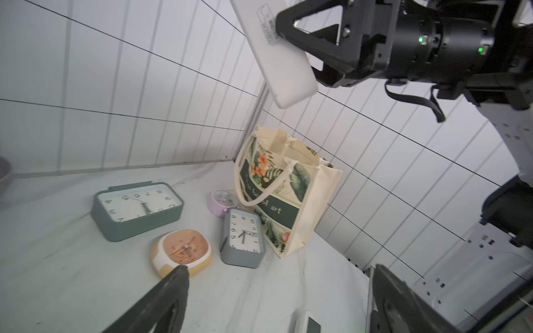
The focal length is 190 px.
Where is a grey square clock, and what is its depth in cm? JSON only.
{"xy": [241, 242], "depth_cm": 43.8}
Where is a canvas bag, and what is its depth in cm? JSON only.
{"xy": [286, 179], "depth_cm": 48.2}
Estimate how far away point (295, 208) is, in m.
0.48
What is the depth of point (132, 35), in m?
0.42
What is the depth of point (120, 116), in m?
0.48
